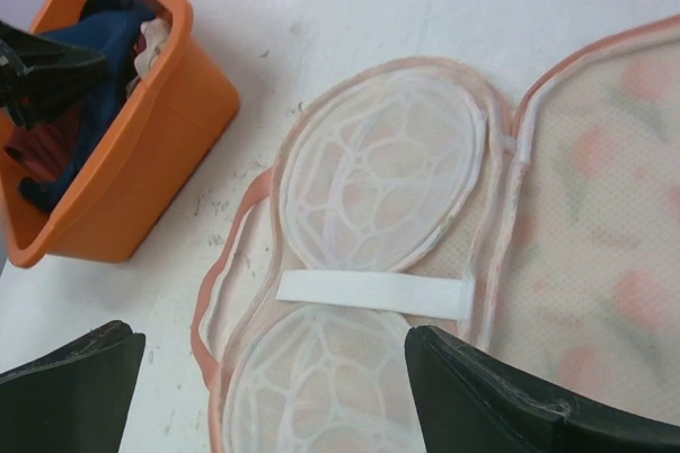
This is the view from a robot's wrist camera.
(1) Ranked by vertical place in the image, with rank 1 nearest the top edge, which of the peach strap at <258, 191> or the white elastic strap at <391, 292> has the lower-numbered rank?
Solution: The peach strap.
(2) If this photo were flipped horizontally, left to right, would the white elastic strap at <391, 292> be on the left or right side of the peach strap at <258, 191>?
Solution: Left.
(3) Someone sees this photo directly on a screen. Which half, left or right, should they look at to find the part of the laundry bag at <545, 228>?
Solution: Right.
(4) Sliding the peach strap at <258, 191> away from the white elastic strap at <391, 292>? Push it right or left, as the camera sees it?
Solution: Left.
